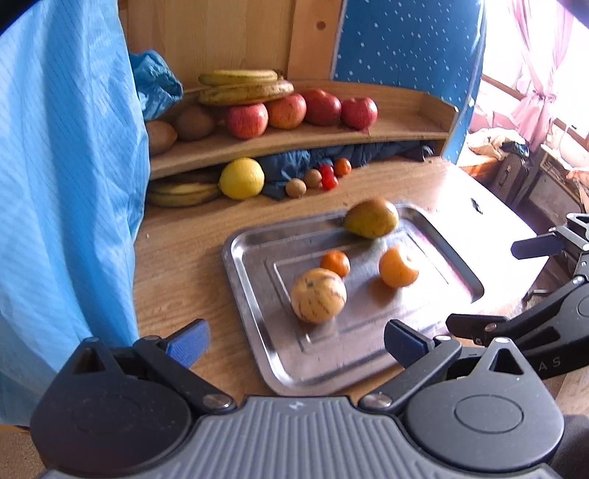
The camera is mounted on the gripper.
If paper is unrolled rightward across the image from beyond both, which of the lemon or the small orange at pixel [334, 260] vanishes under it second?
(a) the small orange
(b) the lemon
(a) the small orange
If you covered the right half of this photo with your hand, would most of the blue cloth at pixel [158, 87] still be visible?
(a) yes
(b) no
(a) yes
Wedging a spacer between the lemon and the small orange at pixel [334, 260], should it be placed just left or right of the small orange at pixel [334, 260] in the image?
(a) right
(b) left
(b) left
